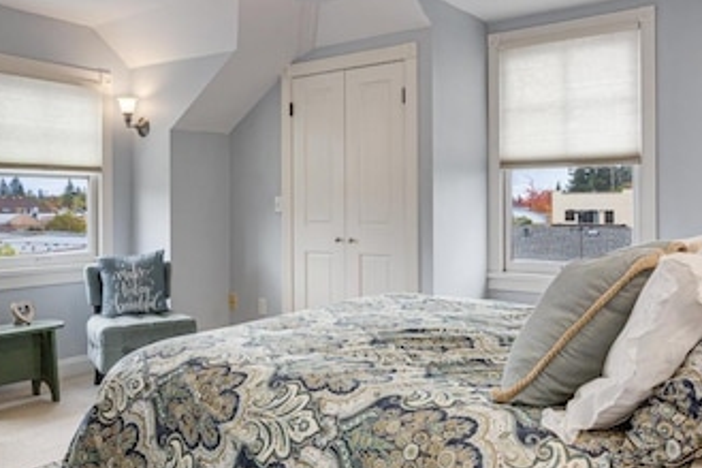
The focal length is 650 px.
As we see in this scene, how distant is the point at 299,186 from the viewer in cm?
483

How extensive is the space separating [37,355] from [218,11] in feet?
7.98

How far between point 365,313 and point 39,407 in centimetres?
260

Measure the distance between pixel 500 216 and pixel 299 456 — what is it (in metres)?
3.43

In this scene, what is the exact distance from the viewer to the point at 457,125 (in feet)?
14.3

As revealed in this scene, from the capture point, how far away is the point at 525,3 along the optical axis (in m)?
4.16

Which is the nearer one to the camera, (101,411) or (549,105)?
(101,411)

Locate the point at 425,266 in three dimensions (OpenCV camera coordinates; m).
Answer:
(0.48, 0.20, 4.21)

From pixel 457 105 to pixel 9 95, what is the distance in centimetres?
302

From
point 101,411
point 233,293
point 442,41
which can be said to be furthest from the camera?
point 233,293

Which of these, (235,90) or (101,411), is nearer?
(101,411)

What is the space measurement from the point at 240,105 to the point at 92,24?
1.22m

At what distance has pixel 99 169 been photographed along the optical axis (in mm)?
4904

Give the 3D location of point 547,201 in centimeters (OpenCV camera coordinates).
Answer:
(137, -23, 451)

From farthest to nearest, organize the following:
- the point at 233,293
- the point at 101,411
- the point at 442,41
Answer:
the point at 233,293 → the point at 442,41 → the point at 101,411

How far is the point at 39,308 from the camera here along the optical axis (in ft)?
15.0

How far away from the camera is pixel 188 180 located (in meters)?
4.95

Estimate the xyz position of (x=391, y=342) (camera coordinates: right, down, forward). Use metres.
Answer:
(0.12, 0.32, 1.96)

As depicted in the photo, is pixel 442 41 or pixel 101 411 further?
pixel 442 41

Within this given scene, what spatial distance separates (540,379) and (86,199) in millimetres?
4336

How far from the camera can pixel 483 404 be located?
4.48 ft

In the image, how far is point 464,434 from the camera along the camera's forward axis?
1.30m

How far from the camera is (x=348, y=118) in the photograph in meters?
4.54
